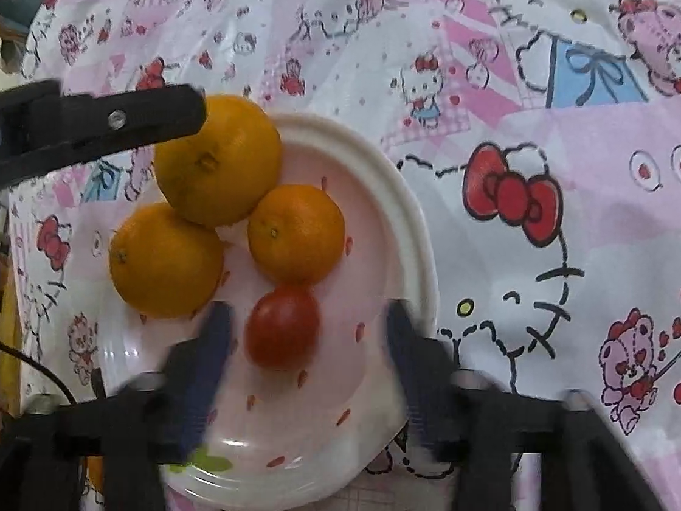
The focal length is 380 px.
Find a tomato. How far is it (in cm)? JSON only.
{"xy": [283, 322], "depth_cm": 14.9}
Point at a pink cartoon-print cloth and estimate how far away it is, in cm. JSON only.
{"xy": [557, 14], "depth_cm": 13.5}
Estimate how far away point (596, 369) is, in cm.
9.8
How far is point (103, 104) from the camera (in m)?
0.095
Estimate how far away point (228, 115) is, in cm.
15.8
